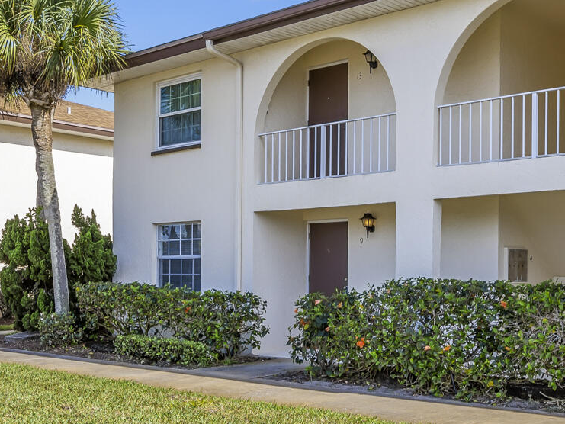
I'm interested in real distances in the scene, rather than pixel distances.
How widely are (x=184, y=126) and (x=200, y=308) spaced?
4.24m

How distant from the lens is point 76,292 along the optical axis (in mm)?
15466

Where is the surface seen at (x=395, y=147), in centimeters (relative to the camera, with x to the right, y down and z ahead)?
(174, -97, 1224)

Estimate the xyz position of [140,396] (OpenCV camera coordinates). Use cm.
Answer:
(-168, 221, 932)

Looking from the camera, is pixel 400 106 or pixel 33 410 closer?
pixel 33 410

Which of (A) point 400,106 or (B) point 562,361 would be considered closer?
(B) point 562,361

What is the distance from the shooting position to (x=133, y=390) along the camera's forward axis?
9.80 metres

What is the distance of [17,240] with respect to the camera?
17.5 meters

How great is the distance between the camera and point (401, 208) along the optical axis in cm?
1161

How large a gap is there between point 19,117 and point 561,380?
684 inches

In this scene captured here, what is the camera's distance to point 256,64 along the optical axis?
550 inches

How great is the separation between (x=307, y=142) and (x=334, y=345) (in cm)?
436

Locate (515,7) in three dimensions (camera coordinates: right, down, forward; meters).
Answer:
(3.49, -3.04, 11.96)

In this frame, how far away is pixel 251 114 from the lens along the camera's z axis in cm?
1402

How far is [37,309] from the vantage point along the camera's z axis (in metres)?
17.2

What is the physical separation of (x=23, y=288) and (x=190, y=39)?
725cm

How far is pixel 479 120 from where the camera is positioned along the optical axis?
11443mm

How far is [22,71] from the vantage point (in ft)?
47.8

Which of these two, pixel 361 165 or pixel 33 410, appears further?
pixel 361 165

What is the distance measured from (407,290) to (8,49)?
8.29 metres

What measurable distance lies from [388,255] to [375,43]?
134 inches
